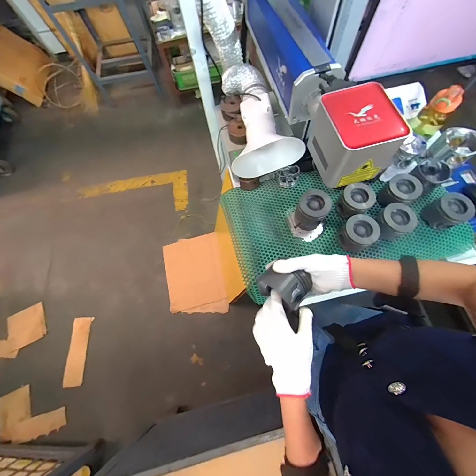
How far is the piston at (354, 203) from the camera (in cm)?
67.0
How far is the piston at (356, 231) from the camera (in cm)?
64.0
